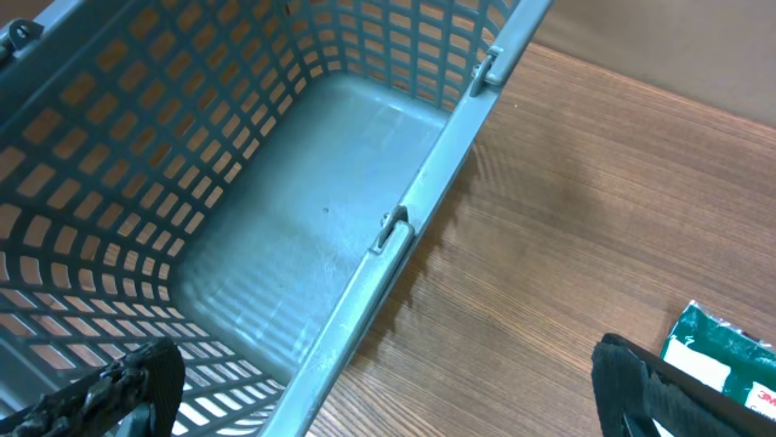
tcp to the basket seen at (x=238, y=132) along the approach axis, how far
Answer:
Approx. 374 mm
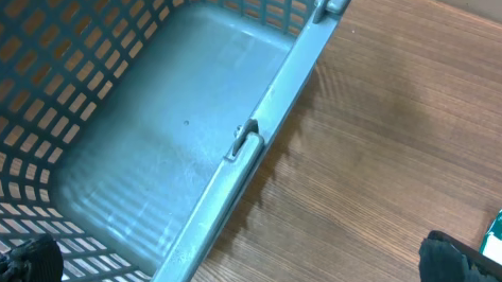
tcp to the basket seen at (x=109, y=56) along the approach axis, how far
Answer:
Approx. 375 mm
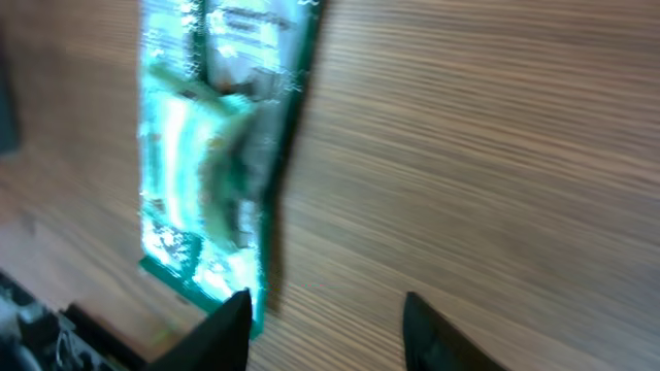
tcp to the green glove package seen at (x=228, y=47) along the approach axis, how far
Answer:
Approx. 142 mm
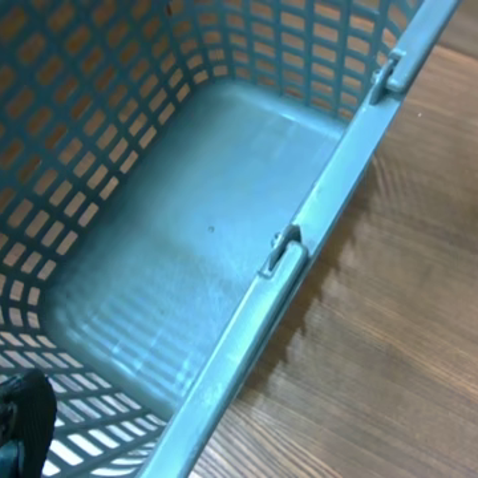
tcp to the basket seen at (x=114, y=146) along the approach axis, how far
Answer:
Approx. 376 mm
